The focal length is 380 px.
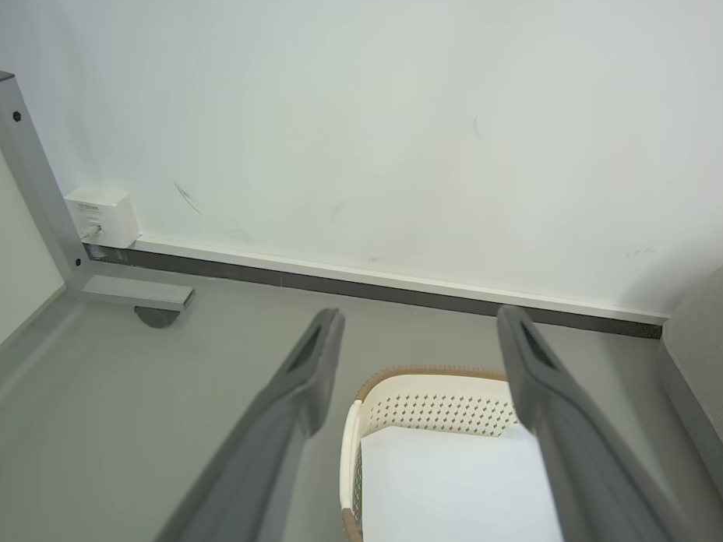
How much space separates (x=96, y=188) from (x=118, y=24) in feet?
0.92

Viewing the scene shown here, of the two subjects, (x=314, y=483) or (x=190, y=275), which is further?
(x=190, y=275)

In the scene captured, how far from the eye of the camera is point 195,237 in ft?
2.50

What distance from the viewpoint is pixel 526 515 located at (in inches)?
16.45

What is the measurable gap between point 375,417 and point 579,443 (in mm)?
466

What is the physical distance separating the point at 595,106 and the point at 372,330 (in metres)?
0.52

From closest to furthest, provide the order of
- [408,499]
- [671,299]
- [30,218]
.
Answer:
[408,499], [30,218], [671,299]

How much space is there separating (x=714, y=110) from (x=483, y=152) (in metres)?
0.34

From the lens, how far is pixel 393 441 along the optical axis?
48.4cm

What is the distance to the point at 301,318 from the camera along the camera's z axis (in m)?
0.73

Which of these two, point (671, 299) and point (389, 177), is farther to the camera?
point (671, 299)

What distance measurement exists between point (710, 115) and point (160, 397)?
36.21 inches

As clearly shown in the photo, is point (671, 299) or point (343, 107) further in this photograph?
point (671, 299)

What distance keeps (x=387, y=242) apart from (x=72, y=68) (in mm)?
541

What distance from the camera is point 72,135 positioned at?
0.67 m

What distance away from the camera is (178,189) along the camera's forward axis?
0.70 m

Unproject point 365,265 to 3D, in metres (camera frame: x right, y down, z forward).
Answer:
(0.010, -0.010, 0.751)

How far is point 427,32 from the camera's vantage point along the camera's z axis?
0.51 m

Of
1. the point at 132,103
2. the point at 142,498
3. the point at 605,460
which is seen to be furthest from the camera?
the point at 132,103

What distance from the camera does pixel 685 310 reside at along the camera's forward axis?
56.6cm

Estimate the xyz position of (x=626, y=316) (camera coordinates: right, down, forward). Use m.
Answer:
(0.559, 0.095, 0.729)

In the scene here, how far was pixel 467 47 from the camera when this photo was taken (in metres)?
0.51

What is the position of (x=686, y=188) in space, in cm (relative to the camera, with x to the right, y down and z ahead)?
(54.1, -14.1, 56.5)
